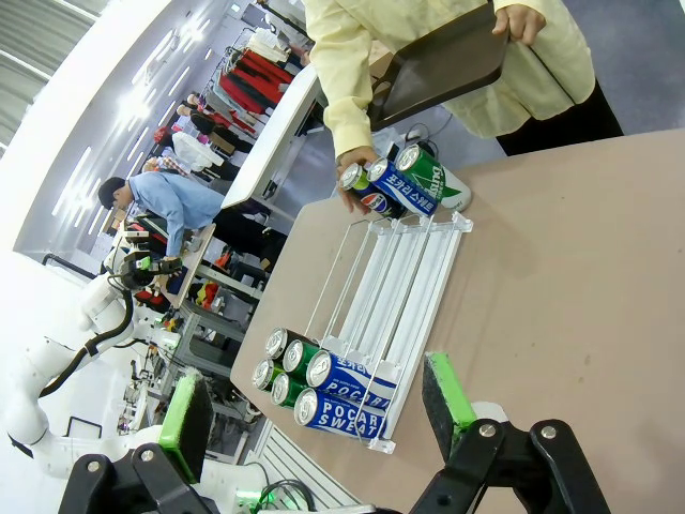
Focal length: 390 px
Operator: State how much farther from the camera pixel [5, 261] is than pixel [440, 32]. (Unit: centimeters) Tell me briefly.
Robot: 198 cm behind.
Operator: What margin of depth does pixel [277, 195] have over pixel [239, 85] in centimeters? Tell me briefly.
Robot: Depth difference is 81 cm.
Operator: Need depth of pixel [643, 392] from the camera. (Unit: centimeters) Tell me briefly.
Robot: Approximately 29 cm.
